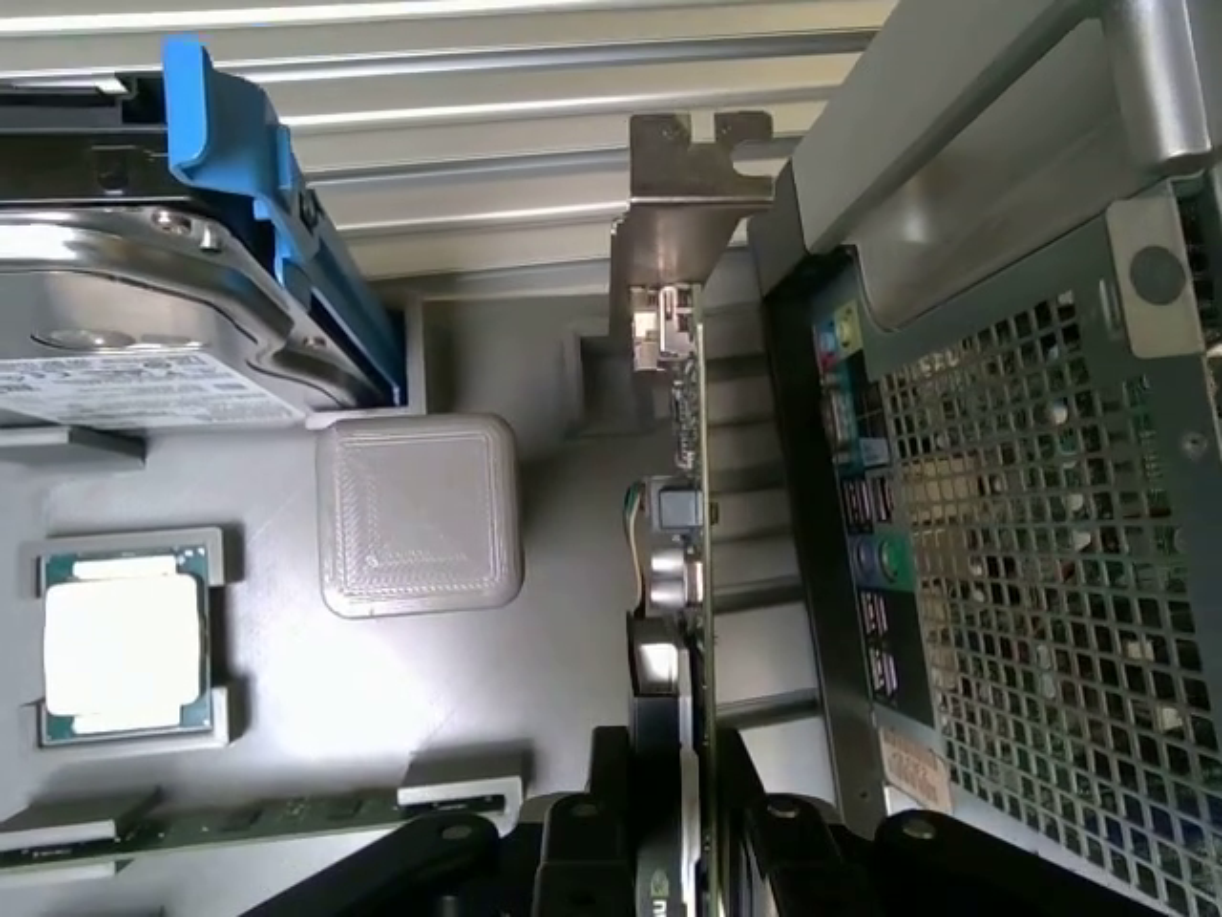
Jaw opening for the grey parts tray at [417, 491]? Use m.
0.029
Camera distance of the grey parts tray at [417, 491]? Use m.
0.110
